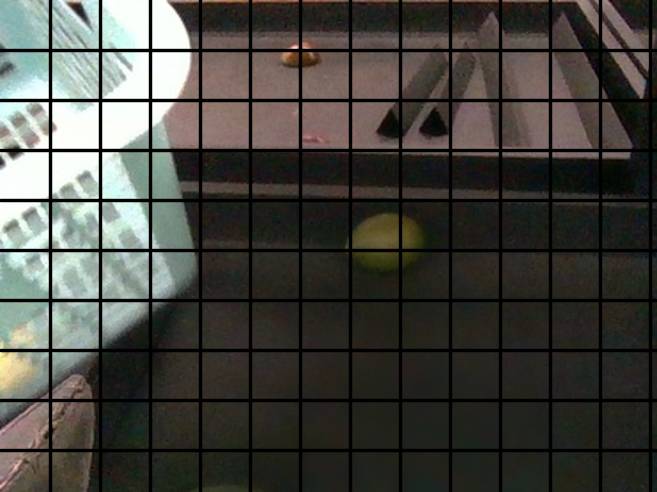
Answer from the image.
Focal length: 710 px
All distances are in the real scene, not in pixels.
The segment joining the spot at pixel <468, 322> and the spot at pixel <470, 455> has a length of 182 mm.
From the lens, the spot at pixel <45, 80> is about 457 mm away.
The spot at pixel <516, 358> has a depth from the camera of 705 mm.
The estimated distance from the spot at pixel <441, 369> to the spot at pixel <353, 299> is 135 mm.
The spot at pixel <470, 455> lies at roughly 601 mm from the camera.
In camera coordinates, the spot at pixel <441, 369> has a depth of 695 mm.
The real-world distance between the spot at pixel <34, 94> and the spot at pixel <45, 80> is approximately 12 mm.
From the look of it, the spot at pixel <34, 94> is 459 mm from the camera.
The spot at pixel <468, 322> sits 752 mm from the camera.
